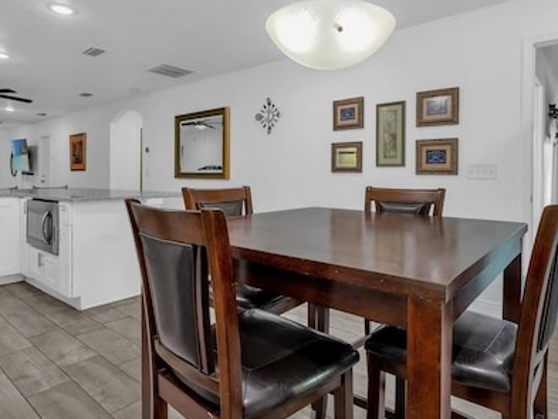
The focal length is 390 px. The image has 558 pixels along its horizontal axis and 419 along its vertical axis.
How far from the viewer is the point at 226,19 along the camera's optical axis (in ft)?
10.5

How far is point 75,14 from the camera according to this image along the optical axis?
10.3 feet

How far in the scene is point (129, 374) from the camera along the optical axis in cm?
229

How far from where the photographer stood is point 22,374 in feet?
7.57

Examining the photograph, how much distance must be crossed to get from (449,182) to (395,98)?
0.89 meters

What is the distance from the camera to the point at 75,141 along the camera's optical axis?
759cm

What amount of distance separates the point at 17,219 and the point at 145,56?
2110 millimetres

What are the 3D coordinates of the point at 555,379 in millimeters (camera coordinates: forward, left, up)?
(2154, -1534, -933)

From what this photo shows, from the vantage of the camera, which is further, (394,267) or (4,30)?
(4,30)

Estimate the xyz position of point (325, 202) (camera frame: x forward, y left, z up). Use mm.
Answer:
(4021, -497, 85)

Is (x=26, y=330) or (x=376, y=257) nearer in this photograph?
(x=376, y=257)

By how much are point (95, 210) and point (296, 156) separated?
2026mm

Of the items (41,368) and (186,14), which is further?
(186,14)

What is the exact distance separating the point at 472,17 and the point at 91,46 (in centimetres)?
359

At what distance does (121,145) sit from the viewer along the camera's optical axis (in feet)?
22.6

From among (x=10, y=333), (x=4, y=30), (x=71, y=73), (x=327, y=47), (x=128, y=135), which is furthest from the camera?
(x=128, y=135)

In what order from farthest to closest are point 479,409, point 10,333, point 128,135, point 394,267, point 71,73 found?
point 128,135 → point 71,73 → point 10,333 → point 479,409 → point 394,267

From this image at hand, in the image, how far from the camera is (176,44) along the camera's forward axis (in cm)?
387

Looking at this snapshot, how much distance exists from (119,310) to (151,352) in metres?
2.34

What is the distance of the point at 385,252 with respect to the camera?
1074mm

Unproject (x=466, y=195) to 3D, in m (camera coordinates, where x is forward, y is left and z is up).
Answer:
(3.07, -1.52, 0.12)

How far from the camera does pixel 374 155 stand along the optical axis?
3.58m

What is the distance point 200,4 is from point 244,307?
94.6 inches
